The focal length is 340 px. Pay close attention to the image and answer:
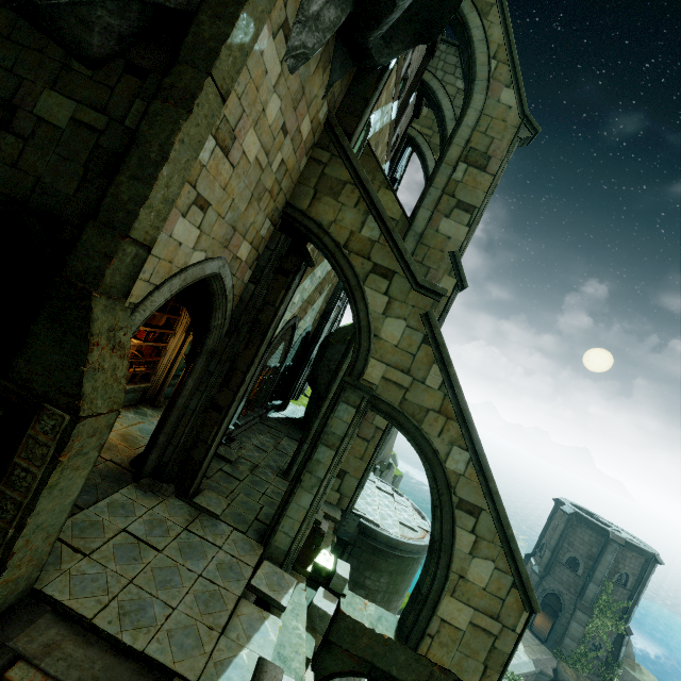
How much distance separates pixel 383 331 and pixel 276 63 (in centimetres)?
553

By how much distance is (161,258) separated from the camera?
17.1 ft

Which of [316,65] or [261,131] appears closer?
[261,131]

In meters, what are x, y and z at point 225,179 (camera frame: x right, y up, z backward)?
(-1.97, 2.75, -5.80)

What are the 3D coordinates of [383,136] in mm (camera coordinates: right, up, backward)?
(1906, 9014, -15062)

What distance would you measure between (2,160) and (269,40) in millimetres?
4248

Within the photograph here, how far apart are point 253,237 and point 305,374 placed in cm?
1859

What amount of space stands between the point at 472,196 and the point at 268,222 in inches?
325

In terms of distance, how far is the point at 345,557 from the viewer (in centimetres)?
1247

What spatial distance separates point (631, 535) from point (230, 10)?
1601 inches

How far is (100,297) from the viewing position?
14.8 feet

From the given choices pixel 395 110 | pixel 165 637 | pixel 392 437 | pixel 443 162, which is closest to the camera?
pixel 165 637

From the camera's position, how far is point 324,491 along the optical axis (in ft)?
27.0

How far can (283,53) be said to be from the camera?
5730 millimetres

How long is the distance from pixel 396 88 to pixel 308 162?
7.67m

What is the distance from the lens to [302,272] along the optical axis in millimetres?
9156

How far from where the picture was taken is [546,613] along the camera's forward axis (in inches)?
1203

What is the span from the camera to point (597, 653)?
24.3m

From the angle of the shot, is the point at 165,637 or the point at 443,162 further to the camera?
the point at 443,162

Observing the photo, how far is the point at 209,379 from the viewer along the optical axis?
855cm

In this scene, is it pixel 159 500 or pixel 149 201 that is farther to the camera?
pixel 159 500

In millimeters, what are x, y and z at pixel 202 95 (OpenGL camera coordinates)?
(-1864, 3317, -4605)

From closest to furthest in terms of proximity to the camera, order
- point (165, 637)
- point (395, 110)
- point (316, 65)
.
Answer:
1. point (165, 637)
2. point (316, 65)
3. point (395, 110)
